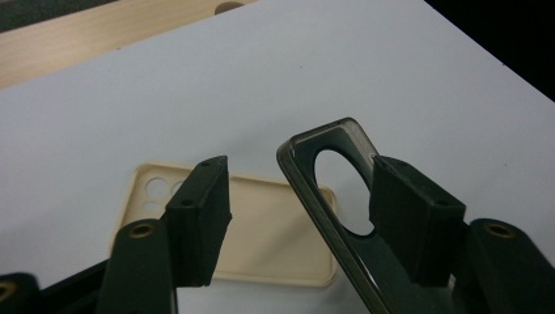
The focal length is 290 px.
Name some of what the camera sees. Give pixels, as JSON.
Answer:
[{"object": "dark phone case", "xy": [327, 196]}]

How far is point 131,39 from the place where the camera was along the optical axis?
0.328 metres

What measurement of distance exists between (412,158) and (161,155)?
0.790 feet

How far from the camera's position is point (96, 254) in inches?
8.04

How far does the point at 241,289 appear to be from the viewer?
8.25 inches

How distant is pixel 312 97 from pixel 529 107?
0.270 meters

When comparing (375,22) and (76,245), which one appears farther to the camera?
(375,22)

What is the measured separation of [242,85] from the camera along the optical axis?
0.969 ft

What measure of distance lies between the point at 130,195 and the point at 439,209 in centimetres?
21.6

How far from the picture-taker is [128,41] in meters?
0.327

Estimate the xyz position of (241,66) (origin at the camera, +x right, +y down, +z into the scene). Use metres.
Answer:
(-0.038, -0.099, 0.307)

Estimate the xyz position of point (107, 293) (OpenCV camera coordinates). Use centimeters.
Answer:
(-3.0, 2.4, 5.0)

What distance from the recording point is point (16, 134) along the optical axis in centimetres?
23.5

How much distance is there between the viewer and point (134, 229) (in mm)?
67

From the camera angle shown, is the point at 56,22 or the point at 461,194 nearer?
the point at 461,194

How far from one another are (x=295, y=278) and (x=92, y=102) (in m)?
0.237

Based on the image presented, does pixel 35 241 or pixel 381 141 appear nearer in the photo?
pixel 35 241

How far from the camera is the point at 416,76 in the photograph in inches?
13.35
